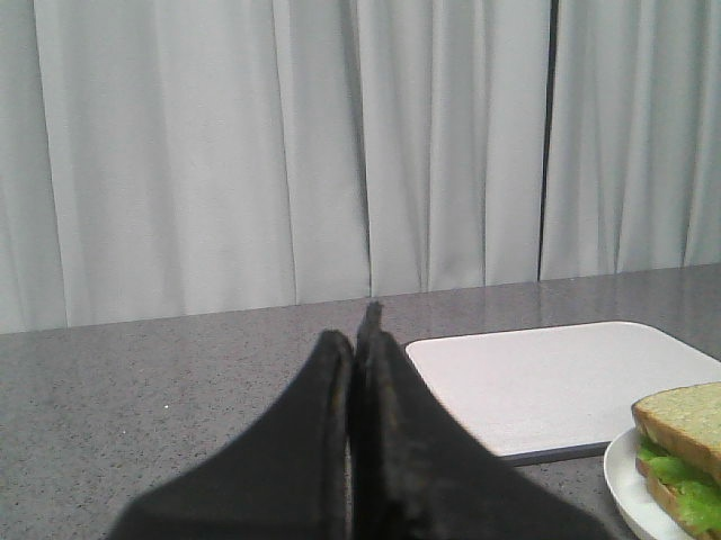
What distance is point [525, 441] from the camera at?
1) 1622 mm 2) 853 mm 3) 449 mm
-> 3) 449 mm
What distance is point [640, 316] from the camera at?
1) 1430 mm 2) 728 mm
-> 2) 728 mm
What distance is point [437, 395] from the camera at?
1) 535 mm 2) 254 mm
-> 1) 535 mm
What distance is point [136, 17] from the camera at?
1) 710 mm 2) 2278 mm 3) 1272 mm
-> 1) 710 mm
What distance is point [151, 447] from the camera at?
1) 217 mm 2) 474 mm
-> 2) 474 mm
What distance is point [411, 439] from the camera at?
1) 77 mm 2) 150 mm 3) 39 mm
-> 1) 77 mm
